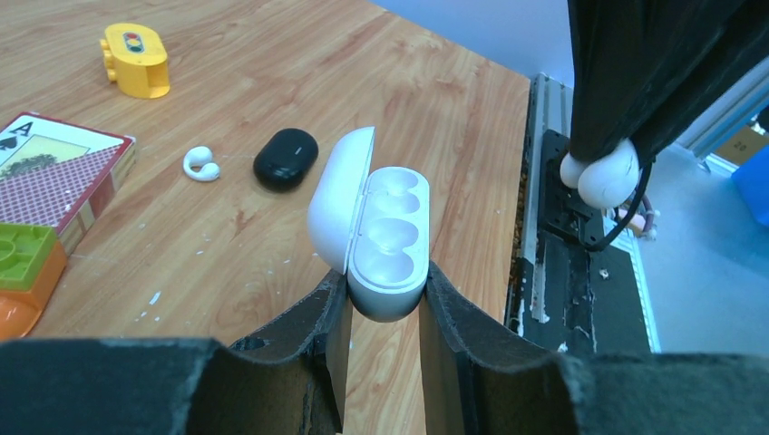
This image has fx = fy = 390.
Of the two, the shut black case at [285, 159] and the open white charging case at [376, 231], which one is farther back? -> the shut black case
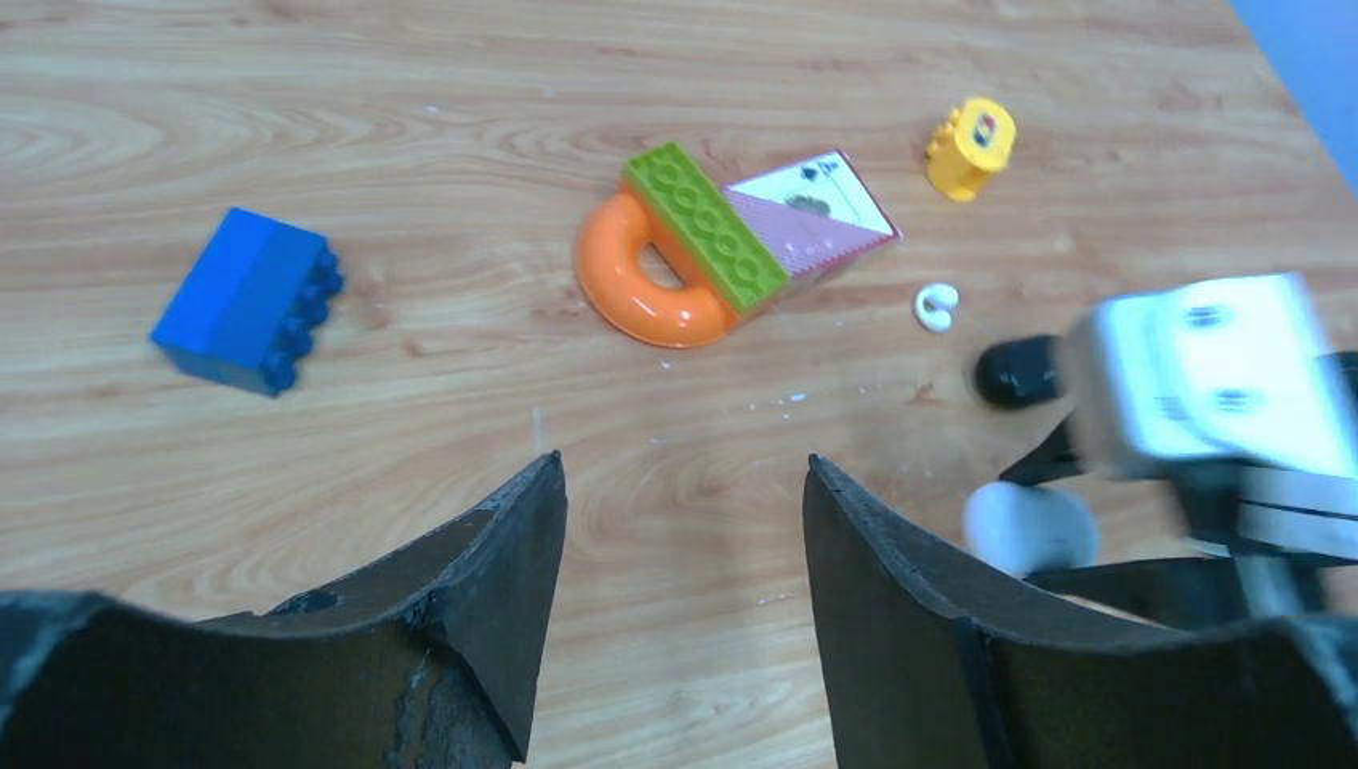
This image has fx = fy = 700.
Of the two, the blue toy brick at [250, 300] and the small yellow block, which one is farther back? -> the small yellow block
